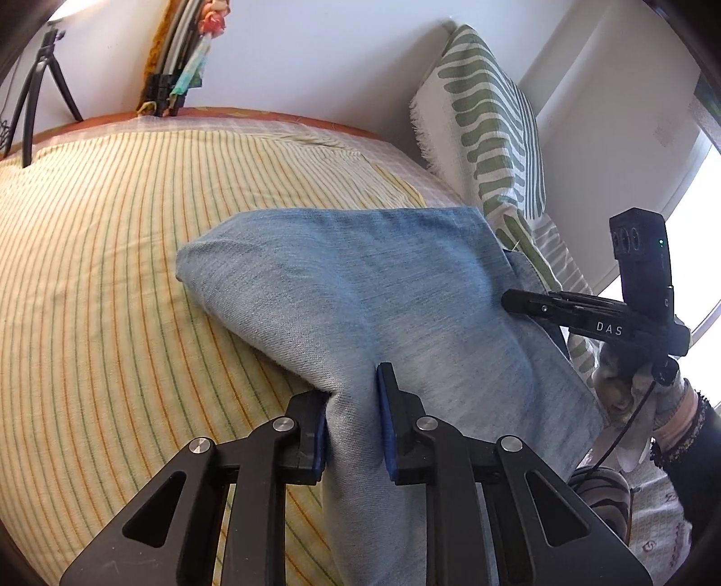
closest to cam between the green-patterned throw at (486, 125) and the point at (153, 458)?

The point at (153, 458).

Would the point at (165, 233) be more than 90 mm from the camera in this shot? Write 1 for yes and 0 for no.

1

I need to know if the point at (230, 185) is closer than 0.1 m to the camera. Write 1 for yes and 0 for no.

0

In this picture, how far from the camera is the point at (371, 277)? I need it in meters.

Approximately 0.141 m.

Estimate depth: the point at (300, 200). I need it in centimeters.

Approximately 23.1 cm.

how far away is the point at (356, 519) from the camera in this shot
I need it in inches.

Approximately 2.9 in.

